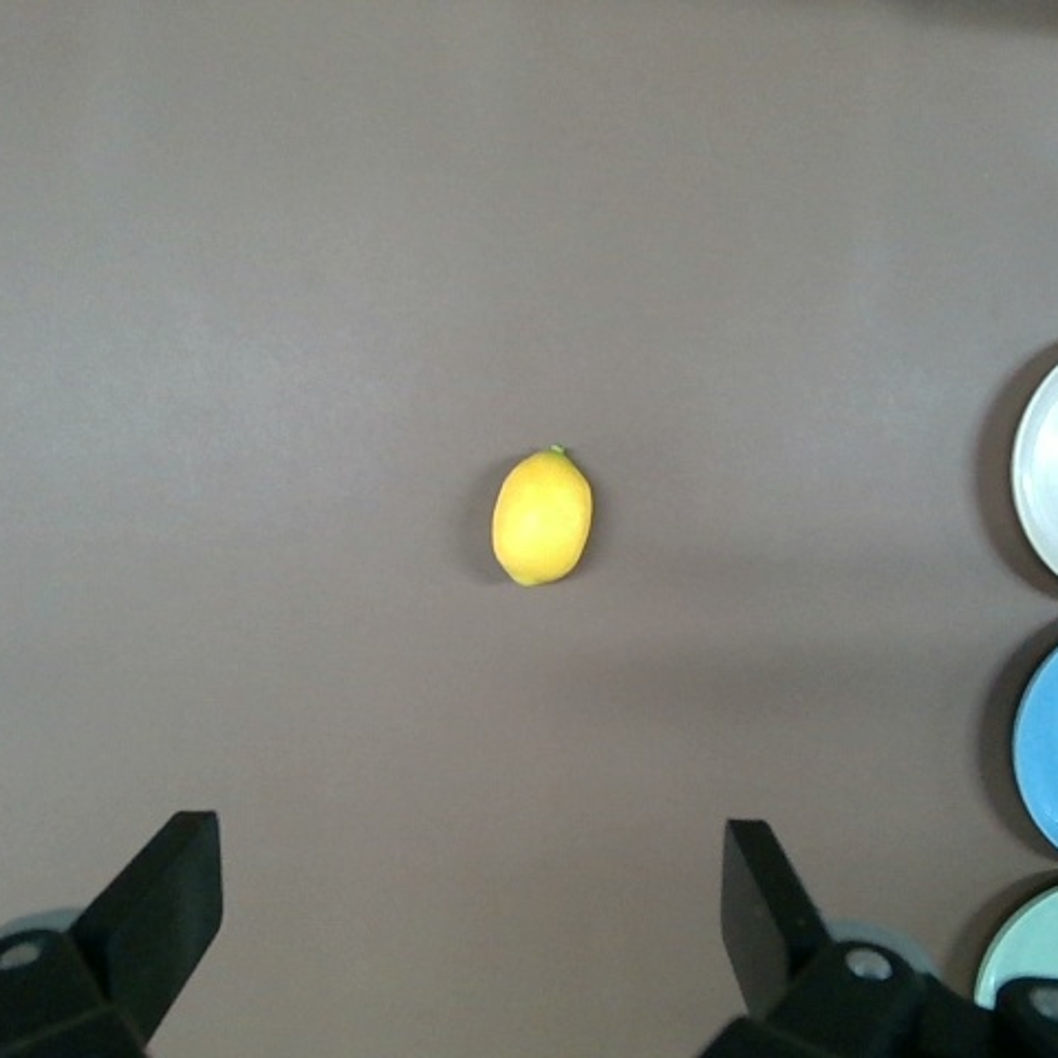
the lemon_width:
6 cm
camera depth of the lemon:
53 cm
